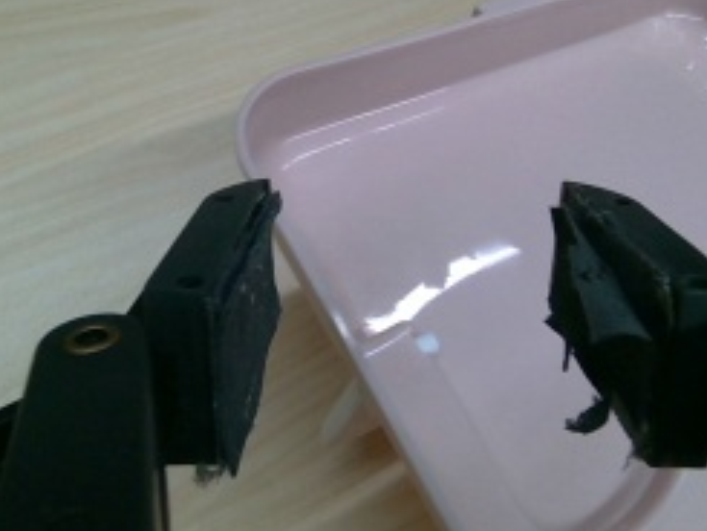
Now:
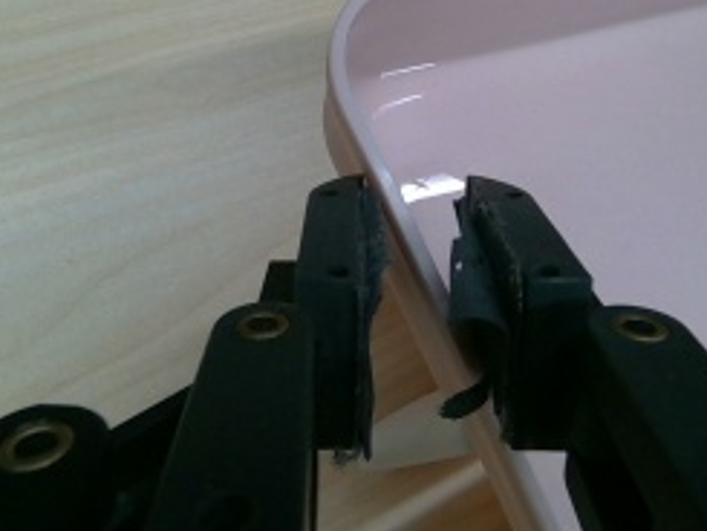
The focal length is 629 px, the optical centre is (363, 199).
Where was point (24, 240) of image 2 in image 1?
[48, 280]
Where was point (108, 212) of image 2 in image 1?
[113, 252]
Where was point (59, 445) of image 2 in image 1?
on the gripper
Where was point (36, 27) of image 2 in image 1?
[48, 111]
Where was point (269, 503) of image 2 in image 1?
on the gripper
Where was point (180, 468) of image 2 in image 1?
on the gripper
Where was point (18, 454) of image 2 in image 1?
on the gripper
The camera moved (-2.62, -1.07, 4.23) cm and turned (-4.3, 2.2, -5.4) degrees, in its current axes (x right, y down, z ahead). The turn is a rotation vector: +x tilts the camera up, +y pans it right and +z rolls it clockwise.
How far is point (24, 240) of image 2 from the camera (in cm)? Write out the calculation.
Same point in image 1: (48, 280)
Lens distortion: small
Without the rotation = (48, 280) rotated by (4.3, -2.2, 5.4) degrees = (15, 202)
Parallax in y = 202 - 240 = -38 px
Pixels from centre = 202 - 199 = 3 px
Depth = (focal length * move down - pixels from centre * move ahead) / parallax = (629 * (-1.07) - 3 * 4.23) / (-38) = (-673.03 - 12.69) / (-38) = -685.72 / (-38) = 18.0 cm
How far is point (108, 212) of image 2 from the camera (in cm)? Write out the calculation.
Same point in image 1: (113, 252)
Lens distortion: small
Without the rotation = (113, 252) rotated by (4.3, -2.2, 5.4) degrees = (83, 180)
Parallax in y = 180 - 212 = -32 px
Pixels from centre = 180 - 199 = -19 px
Depth = (focal length * move down - pixels from centre * move ahead) / parallax = (629 * (-1.07) - (-19) * 4.23) / (-32) = (-673.03 - (-80.37)) / (-32) = -592.66 / (-32) = 18.5 cm
